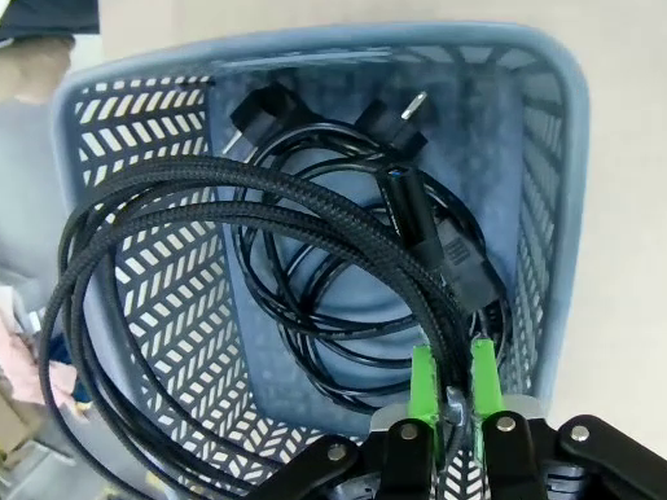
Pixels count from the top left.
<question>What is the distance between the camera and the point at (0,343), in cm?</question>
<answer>185.6 centimeters</answer>
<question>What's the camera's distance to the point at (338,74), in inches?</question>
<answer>10.4 inches</answer>
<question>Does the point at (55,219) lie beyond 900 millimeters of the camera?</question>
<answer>Yes</answer>
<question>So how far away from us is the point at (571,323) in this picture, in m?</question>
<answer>0.280 meters</answer>
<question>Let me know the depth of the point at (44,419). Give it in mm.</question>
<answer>2585 millimeters</answer>
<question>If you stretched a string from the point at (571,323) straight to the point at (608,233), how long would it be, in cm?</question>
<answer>6.6 centimeters</answer>
